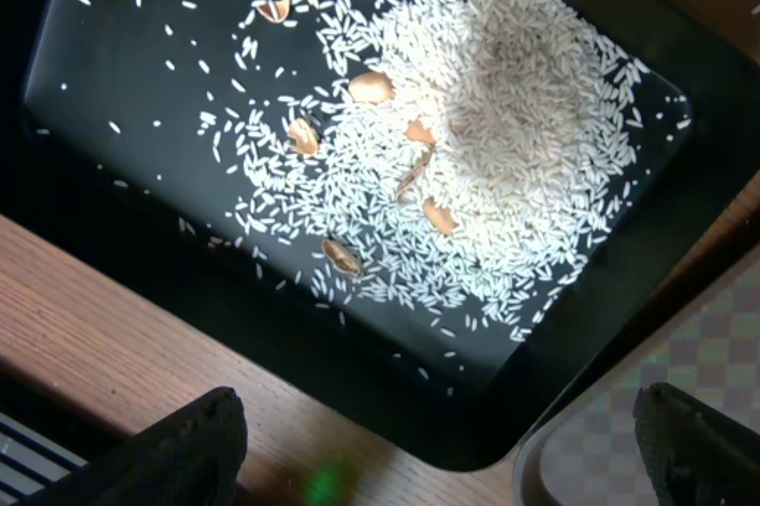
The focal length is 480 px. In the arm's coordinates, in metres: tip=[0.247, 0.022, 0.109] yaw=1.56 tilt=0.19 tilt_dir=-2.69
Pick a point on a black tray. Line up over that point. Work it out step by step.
Black tray: pixel (46, 188)
Where the gripper would land: (457, 244)
Offset right in the picture ≈ -0.173 m
Offset up in the picture ≈ 0.023 m
Picture right, in the arm's axes = (cos(yaw), sin(yaw)) = (cos(1.56), sin(1.56)) = (0.011, 1.000)
Picture up, in the arm's axes = (-sin(yaw), cos(yaw)) = (-1.000, 0.011)
Move = offset right · picture right + offset up · picture up = -0.173 · (0.011, 1.000) + 0.023 · (-1.000, 0.011) = (-0.025, -0.173) m
New position = tip + move = (0.247, 0.022) + (-0.025, -0.173) = (0.222, -0.151) m
Distance to move = √((-0.025)² + (-0.173)²) = 0.175 m
Lined up before the move (within 0.02 m)? 0.175 ≥ 0.02, so no
